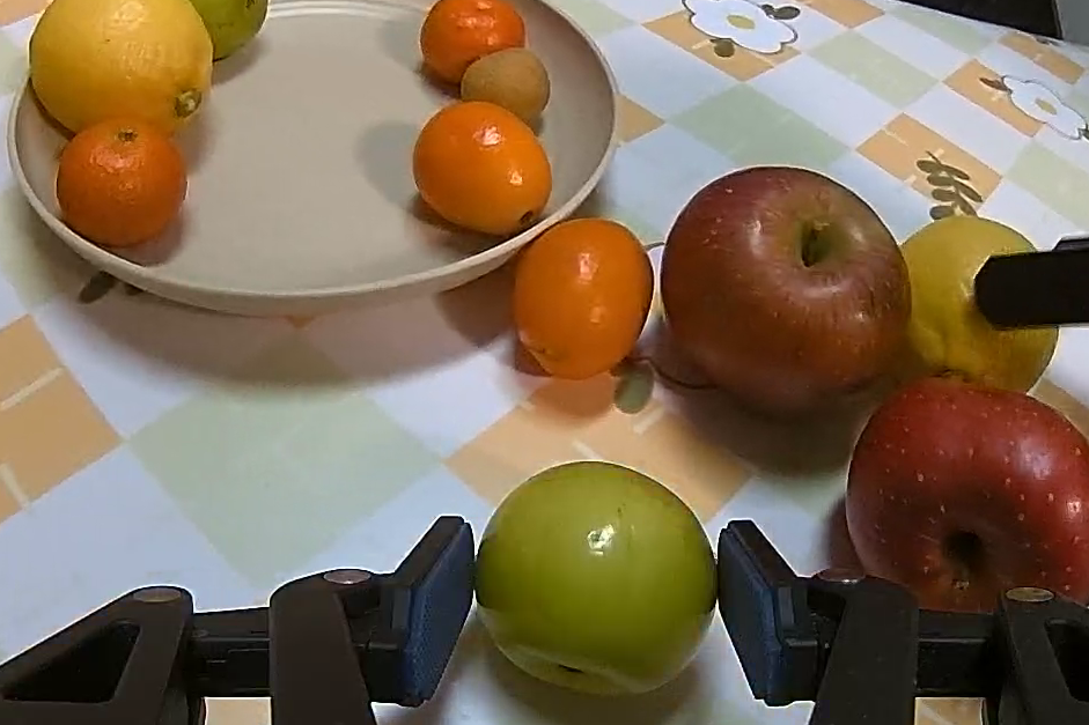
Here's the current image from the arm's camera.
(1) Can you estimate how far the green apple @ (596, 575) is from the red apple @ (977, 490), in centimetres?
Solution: approx. 9.3 cm
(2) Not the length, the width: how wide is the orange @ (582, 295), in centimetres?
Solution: approx. 3.6 cm
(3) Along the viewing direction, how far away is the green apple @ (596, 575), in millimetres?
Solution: approx. 136 mm
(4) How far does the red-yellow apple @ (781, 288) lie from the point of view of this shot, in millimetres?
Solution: approx. 198 mm
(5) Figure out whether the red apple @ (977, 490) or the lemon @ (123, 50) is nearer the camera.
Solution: the red apple
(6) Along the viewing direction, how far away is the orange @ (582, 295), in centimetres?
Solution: approx. 21.1 cm
